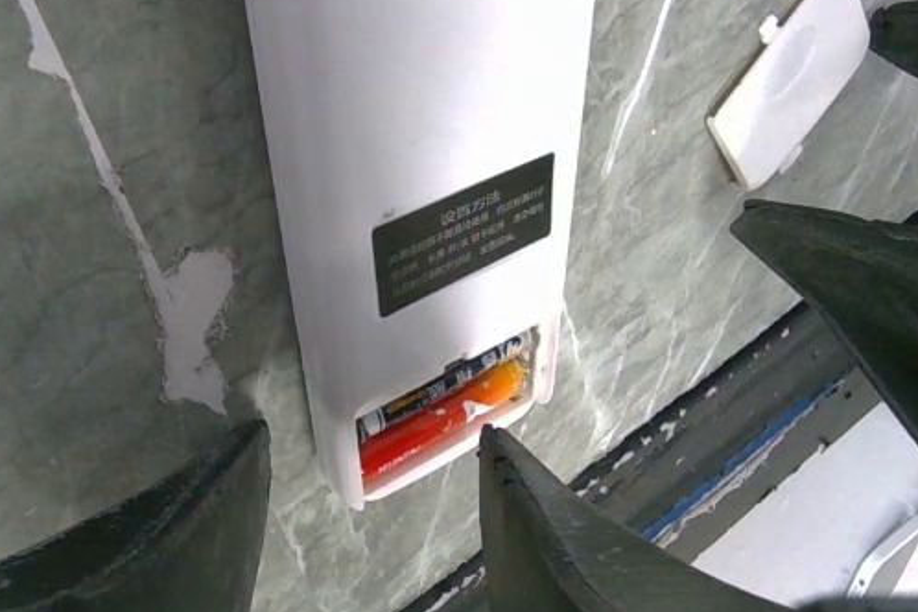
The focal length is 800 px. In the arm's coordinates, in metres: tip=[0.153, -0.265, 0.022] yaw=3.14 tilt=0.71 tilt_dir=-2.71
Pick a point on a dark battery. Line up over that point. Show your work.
Dark battery: pixel (467, 369)
Going straight down, the gripper lands at: (366, 435)
Error right in the picture ≈ 0.024 m
Error up in the picture ≈ 0.006 m
Picture right, in the arm's axes = (cos(yaw), sin(yaw)) = (cos(3.14), sin(3.14)) = (-1.000, 0.002)
Picture up, in the arm's axes = (-sin(yaw), cos(yaw)) = (-0.002, -1.000)
Move = error right · picture right + error up · picture up = 0.024 · (-1.000, 0.002) + 0.006 · (-0.002, -1.000) = (-0.024, -0.006) m
Target = tip + move = (0.153, -0.265) + (-0.024, -0.006) = (0.129, -0.271) m
Length of the move = √((-0.024)² + (-0.006)²) = 0.025 m
Lined up before moving (within 0.02 m)? 0.025 ≥ 0.02, so no
